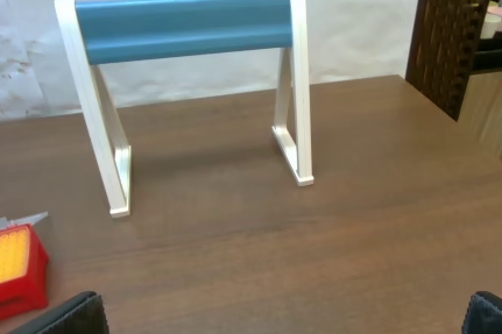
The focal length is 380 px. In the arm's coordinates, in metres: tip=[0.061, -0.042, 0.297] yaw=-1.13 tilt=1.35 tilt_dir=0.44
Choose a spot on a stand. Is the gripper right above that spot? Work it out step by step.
Stand: at (188, 27)
Spot straight below the gripper: below the picture
Error right in the picture: about -0.129 m
Error up in the picture: about 0.422 m
Picture right, in the arm's axes = (cos(yaw), sin(yaw)) = (cos(-1.13), sin(-1.13)) = (0.427, -0.904)
Picture up, in the arm's axes = (-sin(yaw), cos(yaw)) = (0.904, 0.427)
Move = error right * picture right + error up * picture up = -0.129 * (0.427, -0.904) + 0.422 * (0.904, 0.427) = (0.326, 0.297) m
New position = tip + move = (0.061, -0.042) + (0.326, 0.297) = (0.387, 0.255) m
Distance to move = sqrt(0.326^2 + 0.297^2) = 0.441 m
Lined up (within 0.02 m)? 0.441 >= 0.02, so no
